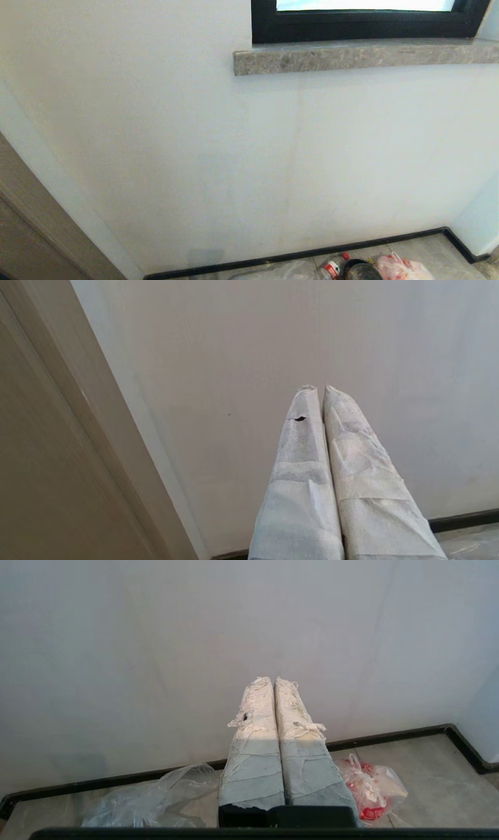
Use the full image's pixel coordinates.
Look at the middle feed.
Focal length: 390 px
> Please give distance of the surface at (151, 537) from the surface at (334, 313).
~35.9 cm
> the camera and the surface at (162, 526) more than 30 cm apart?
Yes
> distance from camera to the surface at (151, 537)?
~49.9 cm
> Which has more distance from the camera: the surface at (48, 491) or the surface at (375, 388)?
The surface at (375, 388)
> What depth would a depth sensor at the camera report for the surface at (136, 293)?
~44.5 cm
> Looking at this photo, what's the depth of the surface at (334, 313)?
~47.7 cm
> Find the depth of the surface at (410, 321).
~49.1 cm
